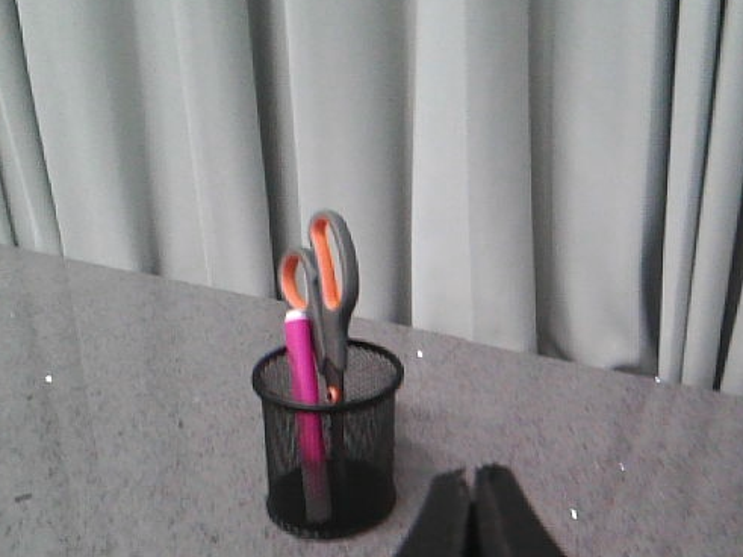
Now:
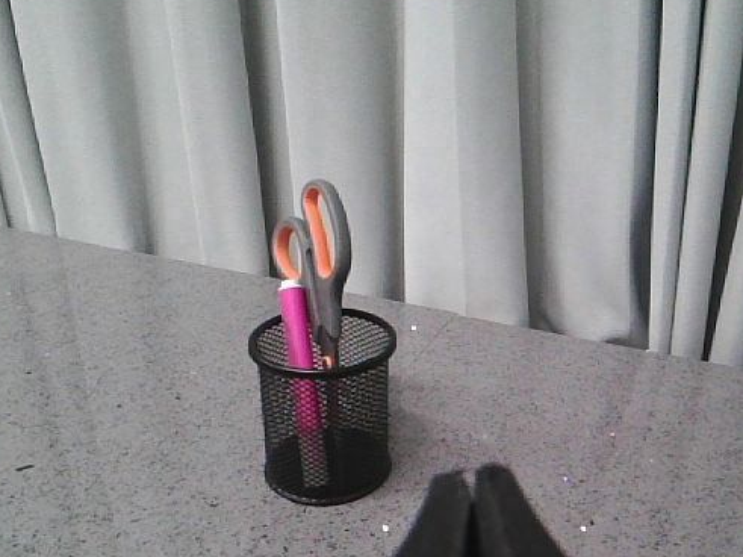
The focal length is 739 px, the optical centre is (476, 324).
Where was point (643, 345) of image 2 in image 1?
[653, 373]
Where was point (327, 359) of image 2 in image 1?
[332, 391]
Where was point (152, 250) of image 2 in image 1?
[157, 264]
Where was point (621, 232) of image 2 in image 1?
[630, 258]
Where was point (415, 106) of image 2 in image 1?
[424, 131]
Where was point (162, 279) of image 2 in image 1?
[167, 301]
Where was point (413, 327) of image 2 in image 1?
[420, 353]
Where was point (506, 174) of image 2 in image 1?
[514, 199]
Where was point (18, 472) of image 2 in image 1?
[17, 502]
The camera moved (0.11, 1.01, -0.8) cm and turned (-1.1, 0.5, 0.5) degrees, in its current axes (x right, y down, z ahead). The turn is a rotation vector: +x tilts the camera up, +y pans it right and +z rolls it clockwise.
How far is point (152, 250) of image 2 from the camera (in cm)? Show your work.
In image 1: (157, 264)
Lens distortion: small
Corrected for the turn = (157, 264) rotated by (1.1, -0.5, -0.5) degrees = (148, 252)
Disparity in x = 148 − 152 = -4 px, too small to triangulate
Depth by eye ≈ 84.1 cm
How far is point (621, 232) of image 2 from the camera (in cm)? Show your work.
In image 1: (630, 258)
Lens distortion: small
Corrected for the turn = (630, 258) rotated by (1.1, -0.5, -0.5) degrees = (623, 242)
Disparity in y = 242 − 232 = 10 px
Pixels from centre = 242 − 324 = -82 px
Depth = (focal length × move down − pixels from centre × move ahead) ÷ disparity = (739 × 1.01 − (-82) × (-0.8)) ÷ 10 = (746.39 − 65.6) ÷ 10 = 680.79 ÷ 10 = 68.1 cm
